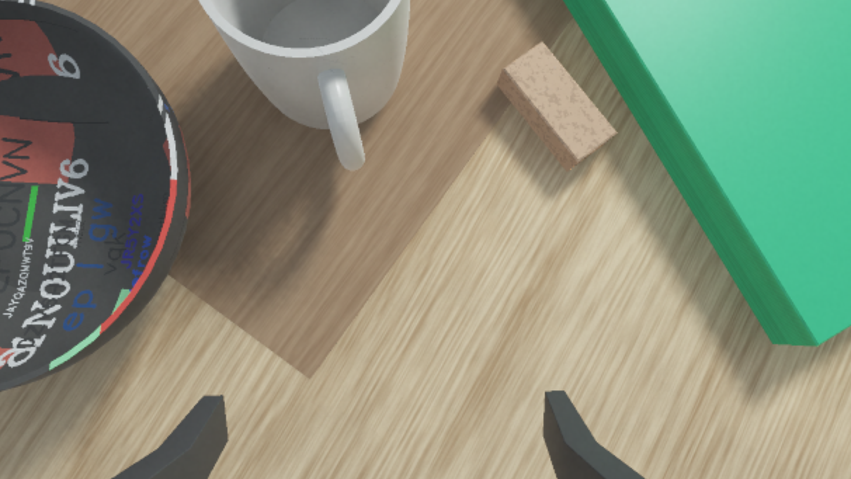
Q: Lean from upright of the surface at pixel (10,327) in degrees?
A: 54 degrees
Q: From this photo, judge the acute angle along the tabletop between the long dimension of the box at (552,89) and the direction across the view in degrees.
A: 53 degrees
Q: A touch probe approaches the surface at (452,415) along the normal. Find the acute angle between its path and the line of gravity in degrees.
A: 0 degrees
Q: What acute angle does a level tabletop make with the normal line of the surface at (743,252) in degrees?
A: 0 degrees
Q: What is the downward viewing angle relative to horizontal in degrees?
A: 81 degrees
